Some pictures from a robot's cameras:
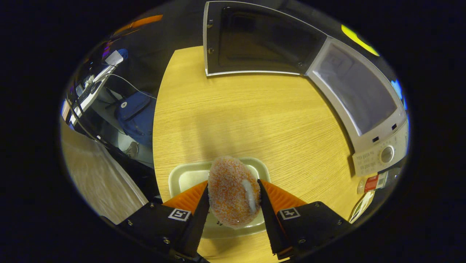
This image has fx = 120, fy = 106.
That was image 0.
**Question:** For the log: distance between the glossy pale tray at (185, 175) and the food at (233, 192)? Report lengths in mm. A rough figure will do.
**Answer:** roughly 89mm

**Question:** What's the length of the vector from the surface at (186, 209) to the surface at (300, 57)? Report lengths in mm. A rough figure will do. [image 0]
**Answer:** roughly 455mm

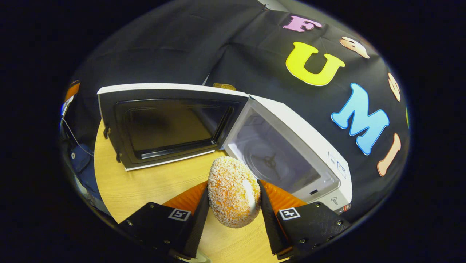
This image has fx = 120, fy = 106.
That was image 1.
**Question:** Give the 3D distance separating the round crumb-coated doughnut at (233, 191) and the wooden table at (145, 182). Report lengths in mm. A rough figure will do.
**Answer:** roughly 262mm

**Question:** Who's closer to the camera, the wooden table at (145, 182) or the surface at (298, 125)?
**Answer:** the wooden table at (145, 182)

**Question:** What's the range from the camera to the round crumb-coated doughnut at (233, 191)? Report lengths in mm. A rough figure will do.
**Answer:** roughly 103mm

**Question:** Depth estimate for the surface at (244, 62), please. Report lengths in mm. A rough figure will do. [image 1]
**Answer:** roughly 697mm

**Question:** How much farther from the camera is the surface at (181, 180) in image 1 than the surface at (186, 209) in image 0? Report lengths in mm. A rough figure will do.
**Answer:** 203mm

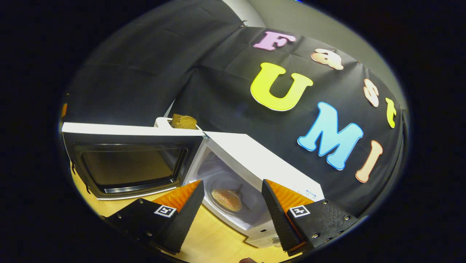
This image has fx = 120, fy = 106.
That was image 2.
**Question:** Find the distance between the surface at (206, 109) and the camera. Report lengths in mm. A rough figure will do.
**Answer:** roughly 813mm

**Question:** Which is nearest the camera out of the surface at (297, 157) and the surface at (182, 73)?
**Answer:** the surface at (297, 157)

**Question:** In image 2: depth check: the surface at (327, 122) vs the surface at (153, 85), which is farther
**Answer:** the surface at (153, 85)

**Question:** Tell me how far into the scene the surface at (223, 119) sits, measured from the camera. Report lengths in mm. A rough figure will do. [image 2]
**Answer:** roughly 761mm

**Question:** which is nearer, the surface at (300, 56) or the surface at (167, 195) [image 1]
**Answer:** the surface at (167, 195)

